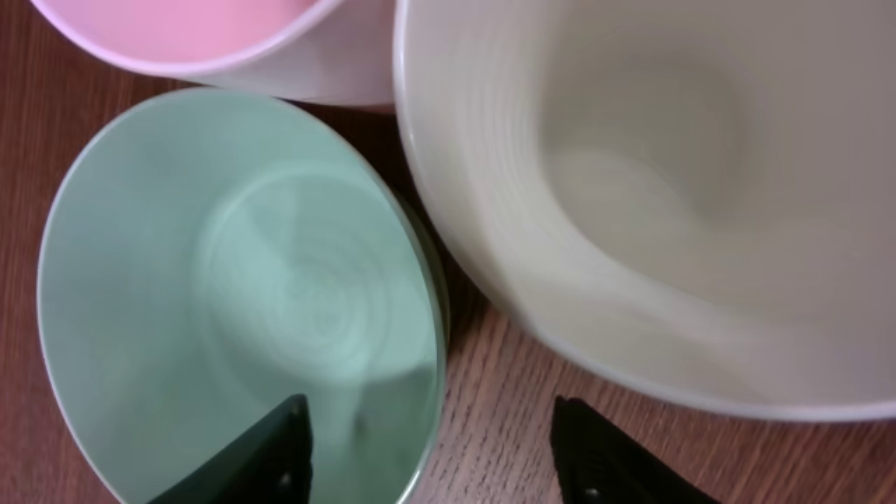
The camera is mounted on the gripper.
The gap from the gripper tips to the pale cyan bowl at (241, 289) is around 10.4 centimetres.
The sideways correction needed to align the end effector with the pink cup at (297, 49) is 1.9 centimetres left.
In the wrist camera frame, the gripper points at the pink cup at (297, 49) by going up.
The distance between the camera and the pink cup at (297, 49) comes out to 5.8 centimetres.
